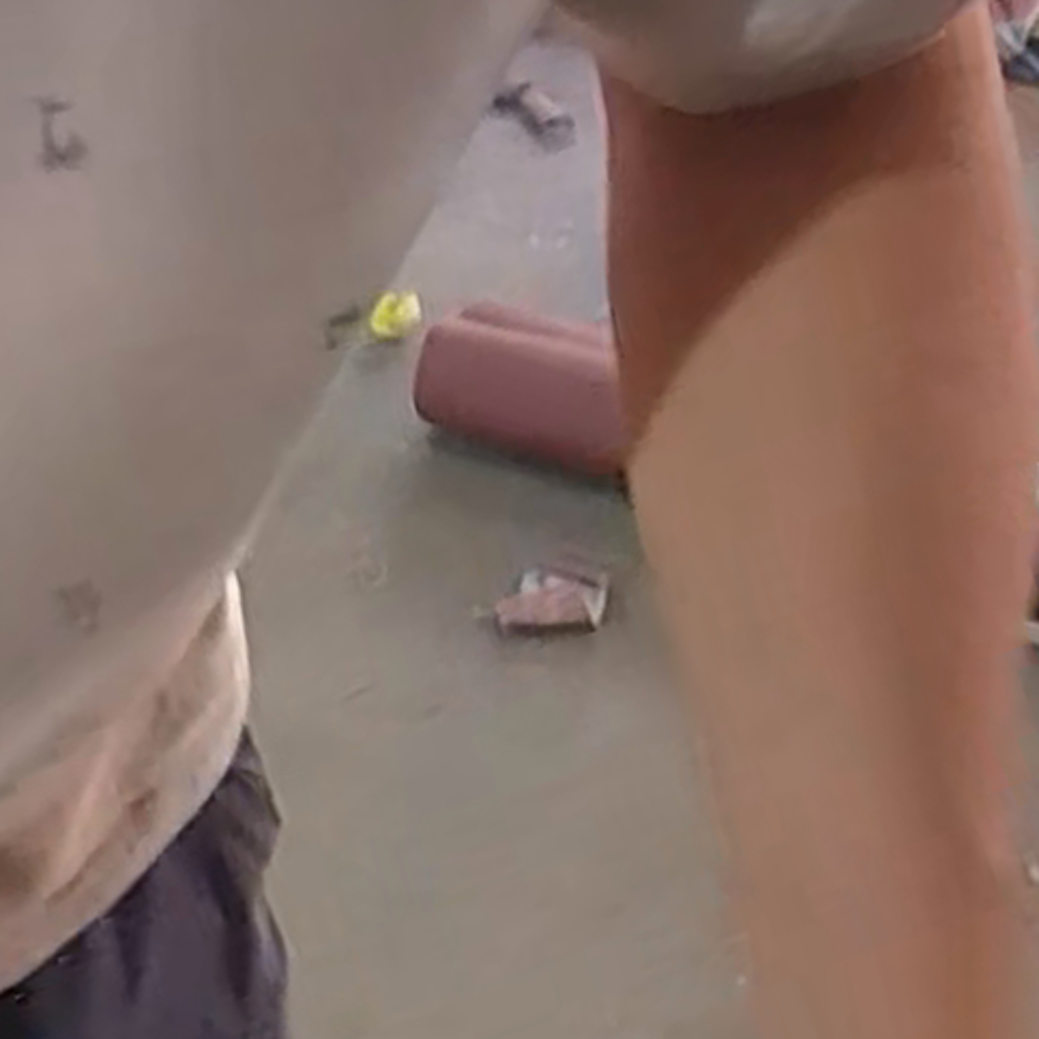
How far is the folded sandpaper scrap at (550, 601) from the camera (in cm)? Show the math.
Edge pixels: (495, 603), (607, 607)
Real size ≈ 12.7 cm
Size in the image = √((607 − 495)² + (607 − 603)²) = 112 px
Focal length ≈ 1660 px
Distance = focal length × real size / size in the image = 1660 × 12.7 / 112 = 188.2 cm
